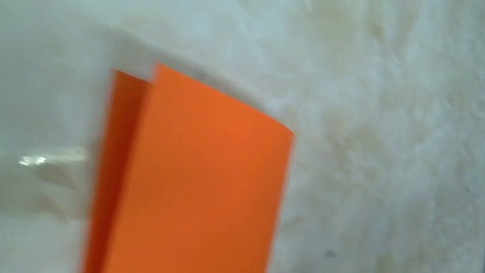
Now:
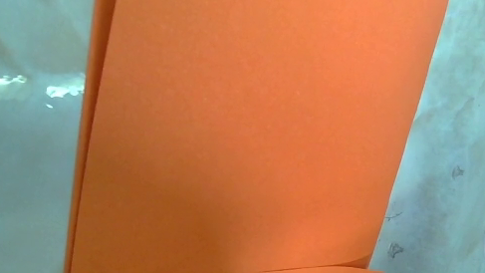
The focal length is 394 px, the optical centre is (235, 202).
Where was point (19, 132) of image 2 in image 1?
[65, 244]
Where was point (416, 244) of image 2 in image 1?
out of view
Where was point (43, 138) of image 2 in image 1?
[74, 246]
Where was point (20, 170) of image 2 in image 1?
[63, 260]
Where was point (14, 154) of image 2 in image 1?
[62, 254]
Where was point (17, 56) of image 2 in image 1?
[68, 214]
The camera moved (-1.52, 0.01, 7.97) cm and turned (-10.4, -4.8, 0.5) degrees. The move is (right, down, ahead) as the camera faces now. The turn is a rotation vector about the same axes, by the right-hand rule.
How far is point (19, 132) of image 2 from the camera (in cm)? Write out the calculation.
Match in image 1: (65, 244)
Lens distortion: small
Corrected for the turn = (65, 244) rotated by (10.4, 4.8, -0.5) degrees = (103, 173)
Parallax in x = 103 − 19 = 84 px
Pixels from centre = 103 − 235 = -132 px
Depth = (focal length × move right − pixels from centre × move ahead) ÷ parallax = (394 × (-1.52) − (-132) × 7.97) ÷ 84 = (-598.88 − (-1052.04)) ÷ 84 = 453.16 ÷ 84 = 5.4 cm
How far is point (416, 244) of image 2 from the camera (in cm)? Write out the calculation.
Match in image 1: out of view, so can't triangulate
Estimated depth ≈ 15.8 cm
